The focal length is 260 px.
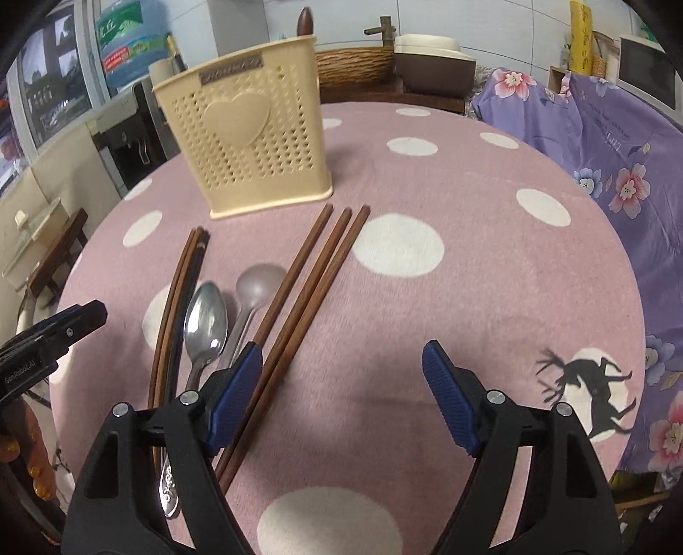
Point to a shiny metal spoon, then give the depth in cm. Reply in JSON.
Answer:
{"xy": [205, 320], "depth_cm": 14.8}

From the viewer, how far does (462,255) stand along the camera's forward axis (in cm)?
18.4

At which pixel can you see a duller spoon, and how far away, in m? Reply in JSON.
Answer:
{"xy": [255, 285], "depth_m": 0.181}

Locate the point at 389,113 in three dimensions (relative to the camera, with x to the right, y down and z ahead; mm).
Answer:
(94, -320, 442)

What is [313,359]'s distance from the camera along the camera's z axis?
14.5 centimetres

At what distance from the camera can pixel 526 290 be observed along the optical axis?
0.157 meters

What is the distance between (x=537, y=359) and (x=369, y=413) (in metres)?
0.109

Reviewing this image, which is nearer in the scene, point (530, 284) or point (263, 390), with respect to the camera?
point (263, 390)

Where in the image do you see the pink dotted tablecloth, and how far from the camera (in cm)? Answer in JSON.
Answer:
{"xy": [470, 265], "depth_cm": 17.8}

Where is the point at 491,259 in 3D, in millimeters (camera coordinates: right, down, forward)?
(115, -12, 179)

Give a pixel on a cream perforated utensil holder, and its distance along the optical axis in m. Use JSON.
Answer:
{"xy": [252, 127], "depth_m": 0.183}

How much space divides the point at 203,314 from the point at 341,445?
0.369ft

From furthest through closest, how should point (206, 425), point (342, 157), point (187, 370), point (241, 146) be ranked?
point (342, 157) → point (241, 146) → point (187, 370) → point (206, 425)

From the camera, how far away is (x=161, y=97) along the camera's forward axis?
14.2cm

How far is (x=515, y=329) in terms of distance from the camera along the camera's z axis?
0.140 metres

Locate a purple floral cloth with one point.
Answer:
[606, 141]

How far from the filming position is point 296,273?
187mm

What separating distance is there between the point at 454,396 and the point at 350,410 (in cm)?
6.5

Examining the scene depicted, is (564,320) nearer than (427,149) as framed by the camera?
Yes

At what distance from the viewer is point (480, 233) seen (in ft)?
0.651

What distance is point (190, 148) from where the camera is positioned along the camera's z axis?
0.187 meters

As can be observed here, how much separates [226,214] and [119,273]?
150mm
